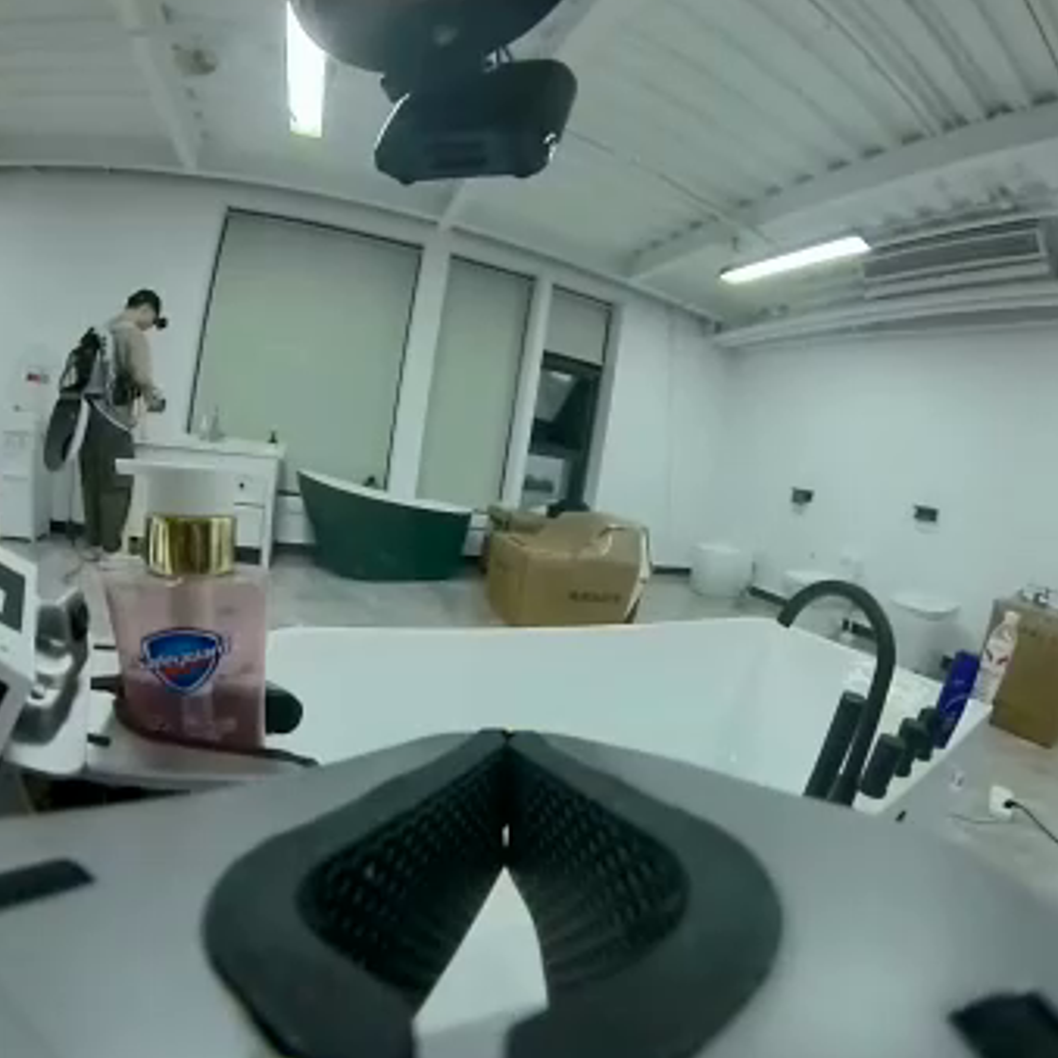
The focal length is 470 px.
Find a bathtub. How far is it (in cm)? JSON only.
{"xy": [366, 532], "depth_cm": 300.8}
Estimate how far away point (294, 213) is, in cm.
310.1
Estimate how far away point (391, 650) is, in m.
0.882
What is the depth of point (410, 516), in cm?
306.3
